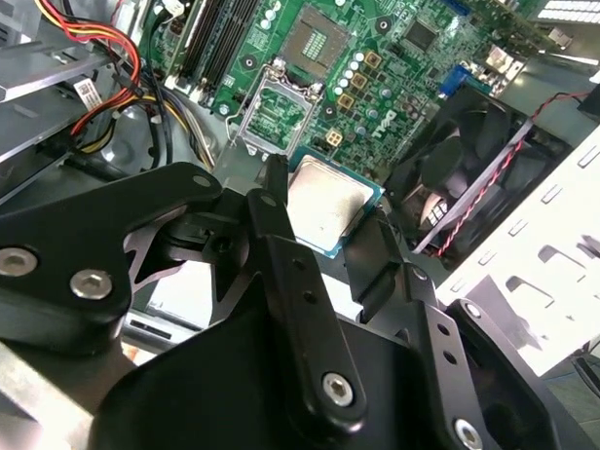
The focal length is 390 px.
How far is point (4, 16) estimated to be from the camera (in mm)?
244

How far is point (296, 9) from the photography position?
0.283 m

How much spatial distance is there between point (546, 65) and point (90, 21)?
0.977 ft

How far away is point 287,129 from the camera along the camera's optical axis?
0.330 meters

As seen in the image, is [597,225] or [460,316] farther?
[597,225]

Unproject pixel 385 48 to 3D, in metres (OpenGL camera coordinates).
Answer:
(0.066, 0.136, -0.297)

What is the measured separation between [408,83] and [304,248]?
26.1 centimetres

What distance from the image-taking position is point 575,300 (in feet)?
1.492

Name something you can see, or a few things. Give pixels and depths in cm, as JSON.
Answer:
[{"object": "black fan", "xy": [461, 159], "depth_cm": 22.6}, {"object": "open socket", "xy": [318, 39], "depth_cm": 29.3}, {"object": "cpu", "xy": [324, 202], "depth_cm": 14.8}]

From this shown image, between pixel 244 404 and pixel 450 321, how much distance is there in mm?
62

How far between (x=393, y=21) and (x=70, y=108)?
25.8 cm

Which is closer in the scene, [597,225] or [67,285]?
[67,285]

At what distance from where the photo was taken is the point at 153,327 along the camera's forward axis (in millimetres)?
242

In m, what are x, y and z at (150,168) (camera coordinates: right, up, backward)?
(-0.138, 0.053, -0.353)

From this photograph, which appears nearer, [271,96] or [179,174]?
[179,174]

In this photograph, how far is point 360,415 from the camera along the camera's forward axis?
61 millimetres

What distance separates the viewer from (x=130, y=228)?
0.261 feet

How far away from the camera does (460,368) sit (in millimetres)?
84
